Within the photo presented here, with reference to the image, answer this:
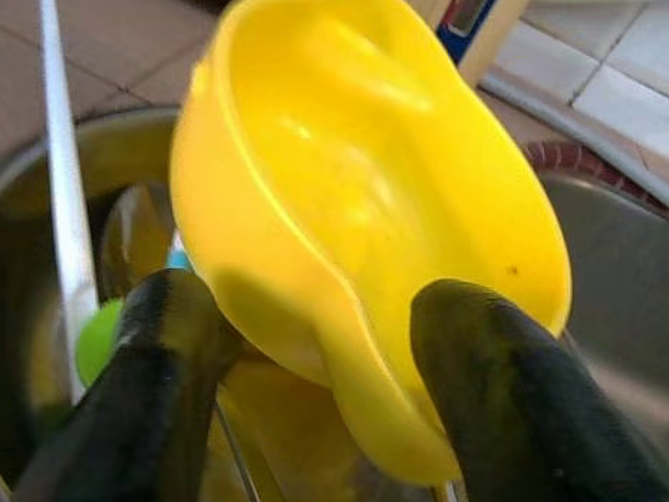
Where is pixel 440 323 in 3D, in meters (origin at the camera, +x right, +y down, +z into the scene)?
(0.017, 0.012, 0.098)

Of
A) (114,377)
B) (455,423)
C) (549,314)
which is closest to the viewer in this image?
(114,377)

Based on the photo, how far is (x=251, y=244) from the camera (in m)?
0.11

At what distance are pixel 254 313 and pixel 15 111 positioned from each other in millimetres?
126

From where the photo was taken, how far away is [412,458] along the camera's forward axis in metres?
0.11

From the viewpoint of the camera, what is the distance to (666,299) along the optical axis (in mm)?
422

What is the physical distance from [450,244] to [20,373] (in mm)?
129

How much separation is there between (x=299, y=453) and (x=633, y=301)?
0.37 m

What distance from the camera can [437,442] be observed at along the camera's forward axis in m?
0.10

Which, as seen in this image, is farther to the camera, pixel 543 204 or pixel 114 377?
pixel 543 204

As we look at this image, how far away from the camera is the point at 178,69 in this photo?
0.828 ft

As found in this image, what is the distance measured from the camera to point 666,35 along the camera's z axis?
0.41 m

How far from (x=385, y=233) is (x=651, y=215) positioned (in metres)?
0.28

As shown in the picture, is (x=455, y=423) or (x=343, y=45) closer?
(x=455, y=423)

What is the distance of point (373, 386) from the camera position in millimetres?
104

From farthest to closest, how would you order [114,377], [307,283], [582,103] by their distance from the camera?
[582,103] > [307,283] > [114,377]

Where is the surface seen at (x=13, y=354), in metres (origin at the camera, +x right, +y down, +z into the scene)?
(-0.073, 0.023, 0.126)

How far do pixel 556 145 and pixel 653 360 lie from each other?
196 millimetres

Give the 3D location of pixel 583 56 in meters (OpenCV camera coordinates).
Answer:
(0.175, -0.137, 0.431)

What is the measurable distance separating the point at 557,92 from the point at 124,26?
0.32 m

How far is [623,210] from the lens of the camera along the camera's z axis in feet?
1.30

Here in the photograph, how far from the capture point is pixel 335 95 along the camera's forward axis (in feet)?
0.62
